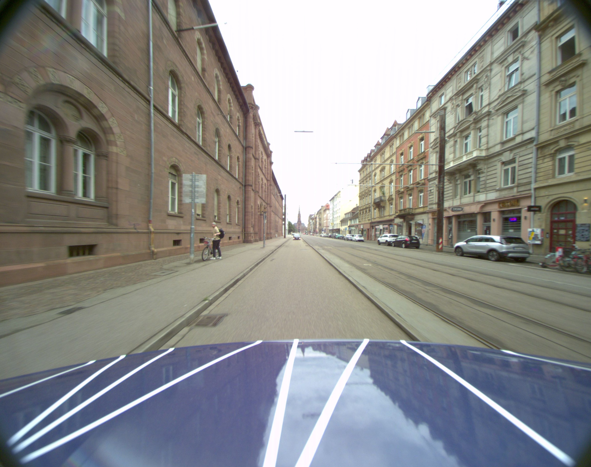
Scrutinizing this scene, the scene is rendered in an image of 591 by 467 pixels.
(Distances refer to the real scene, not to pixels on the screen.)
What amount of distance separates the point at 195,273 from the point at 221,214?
39.2 feet

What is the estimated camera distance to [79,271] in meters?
6.41

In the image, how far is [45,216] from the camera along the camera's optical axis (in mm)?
5875

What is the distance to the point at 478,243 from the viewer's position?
44.7 feet

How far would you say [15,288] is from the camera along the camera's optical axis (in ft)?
16.2

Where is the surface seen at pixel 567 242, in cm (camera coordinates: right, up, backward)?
(1688, -40, -1293)

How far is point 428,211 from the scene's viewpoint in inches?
1023

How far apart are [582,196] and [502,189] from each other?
4808 millimetres

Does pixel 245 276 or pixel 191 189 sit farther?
pixel 191 189

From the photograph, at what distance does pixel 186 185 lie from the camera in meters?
8.89

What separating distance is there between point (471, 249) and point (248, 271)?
14852 millimetres

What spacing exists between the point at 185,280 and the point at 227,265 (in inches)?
118

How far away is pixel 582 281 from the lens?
7.57 metres

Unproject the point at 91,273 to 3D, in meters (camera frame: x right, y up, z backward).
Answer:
(-6.69, -1.22, -6.77)

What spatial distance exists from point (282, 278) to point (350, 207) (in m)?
76.2

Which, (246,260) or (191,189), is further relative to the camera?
(246,260)

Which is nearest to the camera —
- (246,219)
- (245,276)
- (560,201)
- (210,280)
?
(210,280)

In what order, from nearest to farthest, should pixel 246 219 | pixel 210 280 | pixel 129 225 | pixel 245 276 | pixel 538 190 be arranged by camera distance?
pixel 210 280, pixel 245 276, pixel 129 225, pixel 538 190, pixel 246 219

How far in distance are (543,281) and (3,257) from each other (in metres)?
15.8

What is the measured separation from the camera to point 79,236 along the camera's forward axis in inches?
252

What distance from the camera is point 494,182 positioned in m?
17.4

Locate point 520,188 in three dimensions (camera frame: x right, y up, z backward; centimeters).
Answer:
(1657, 347, -1533)

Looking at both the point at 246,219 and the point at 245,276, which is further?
the point at 246,219
